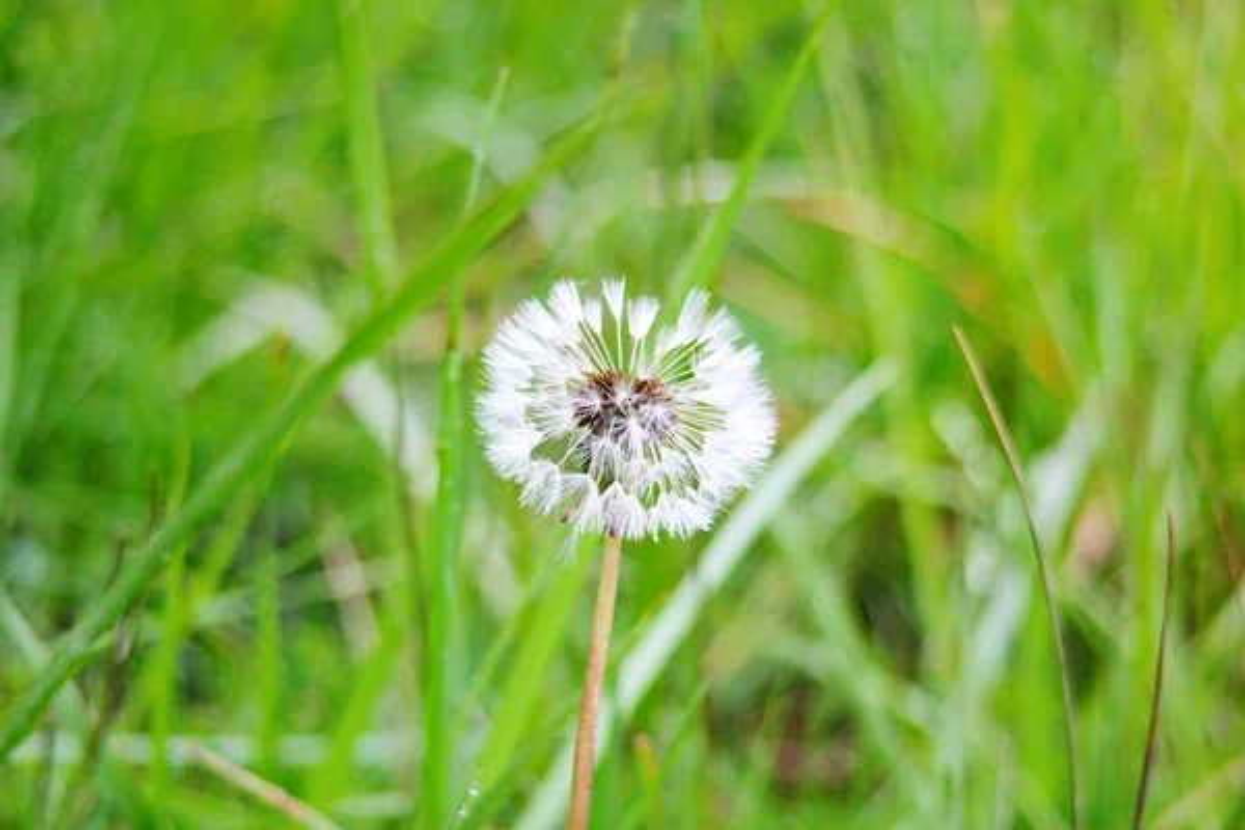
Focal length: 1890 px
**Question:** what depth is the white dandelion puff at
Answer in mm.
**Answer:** Estimated at 259 mm.

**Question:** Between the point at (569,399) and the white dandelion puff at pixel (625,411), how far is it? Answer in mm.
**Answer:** Just about 9 mm.

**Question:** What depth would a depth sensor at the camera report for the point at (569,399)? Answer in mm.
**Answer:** It's roughly 262 mm from the lens.

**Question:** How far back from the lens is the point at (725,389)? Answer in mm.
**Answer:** Close to 270 mm.

